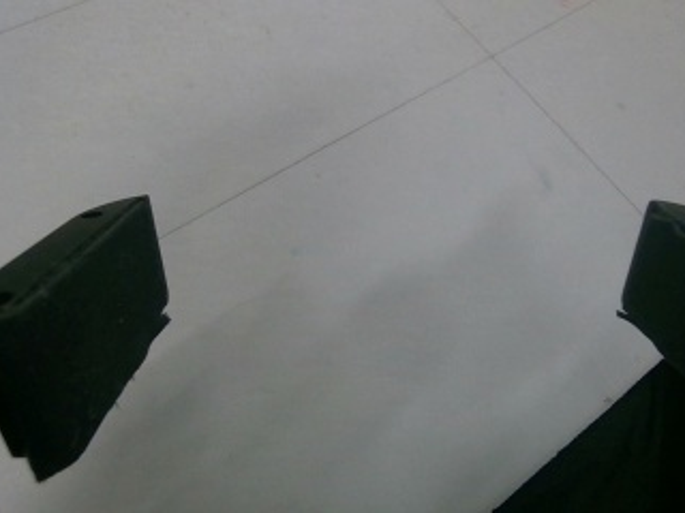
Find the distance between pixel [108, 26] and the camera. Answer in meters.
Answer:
0.155 m
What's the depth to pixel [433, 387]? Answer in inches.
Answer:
4.6 in
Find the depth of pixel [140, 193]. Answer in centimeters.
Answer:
13.3 cm
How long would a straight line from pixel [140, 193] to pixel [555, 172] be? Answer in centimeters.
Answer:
12.6 cm
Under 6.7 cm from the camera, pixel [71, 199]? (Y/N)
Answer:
N
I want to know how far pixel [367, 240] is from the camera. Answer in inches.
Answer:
5.2 in
